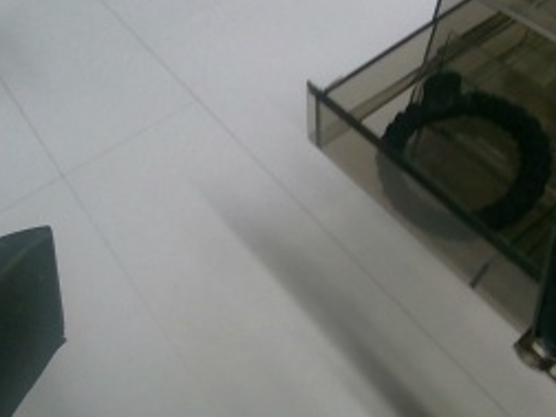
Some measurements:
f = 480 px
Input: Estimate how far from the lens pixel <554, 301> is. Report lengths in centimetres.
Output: ~8.8 centimetres
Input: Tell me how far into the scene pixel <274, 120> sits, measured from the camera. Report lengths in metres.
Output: ~0.282 metres
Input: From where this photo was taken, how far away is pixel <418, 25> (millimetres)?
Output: ~325 millimetres
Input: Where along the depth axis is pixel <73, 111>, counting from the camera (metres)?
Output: ~0.291 metres
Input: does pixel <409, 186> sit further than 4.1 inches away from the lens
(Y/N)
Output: Y
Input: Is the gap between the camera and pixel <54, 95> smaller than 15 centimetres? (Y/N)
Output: N
